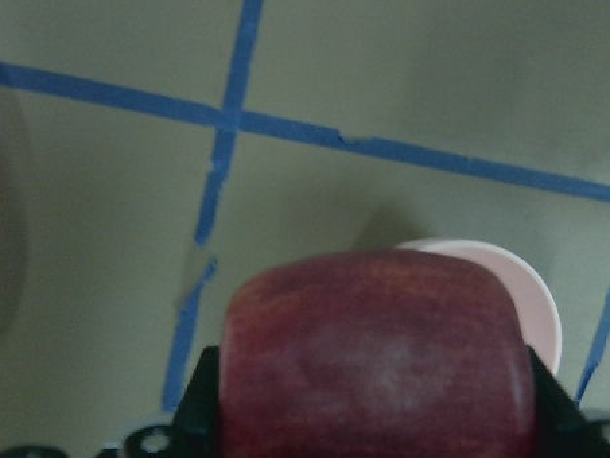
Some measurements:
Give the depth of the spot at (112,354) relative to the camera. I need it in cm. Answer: It's about 30.8 cm away.
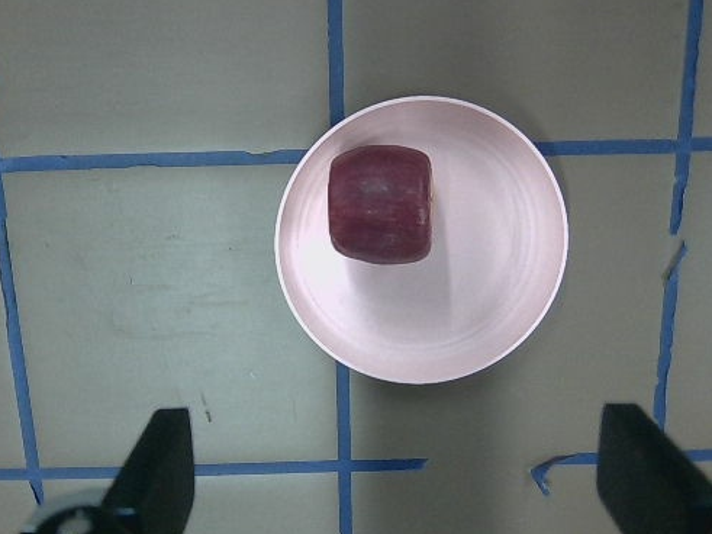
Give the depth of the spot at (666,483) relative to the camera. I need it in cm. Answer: It's about 11.5 cm away.
